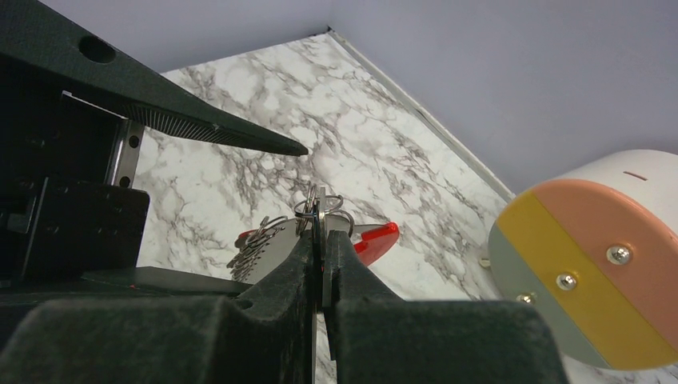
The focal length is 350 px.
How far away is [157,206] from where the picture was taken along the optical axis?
508 mm

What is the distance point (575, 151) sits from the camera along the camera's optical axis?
55.0cm

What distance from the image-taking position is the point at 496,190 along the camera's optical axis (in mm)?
669

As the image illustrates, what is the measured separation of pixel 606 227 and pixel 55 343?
1.497 ft

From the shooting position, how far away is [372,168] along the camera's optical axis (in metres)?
0.634

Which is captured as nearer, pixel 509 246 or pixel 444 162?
pixel 509 246

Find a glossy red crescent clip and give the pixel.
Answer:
[376,237]

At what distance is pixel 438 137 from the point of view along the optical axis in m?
0.722

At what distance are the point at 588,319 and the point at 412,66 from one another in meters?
0.559

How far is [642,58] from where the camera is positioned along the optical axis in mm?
435

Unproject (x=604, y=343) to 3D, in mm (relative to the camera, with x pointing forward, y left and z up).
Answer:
(406, -311, -177)

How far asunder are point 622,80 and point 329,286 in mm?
561

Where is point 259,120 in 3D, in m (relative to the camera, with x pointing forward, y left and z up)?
(0.645, 0.153, 0.138)

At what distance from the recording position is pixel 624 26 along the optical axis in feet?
1.427

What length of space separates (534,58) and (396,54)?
0.992 ft

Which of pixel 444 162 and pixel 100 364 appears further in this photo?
pixel 444 162

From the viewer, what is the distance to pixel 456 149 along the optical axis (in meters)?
0.713

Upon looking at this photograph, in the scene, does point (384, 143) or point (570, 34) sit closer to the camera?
point (570, 34)
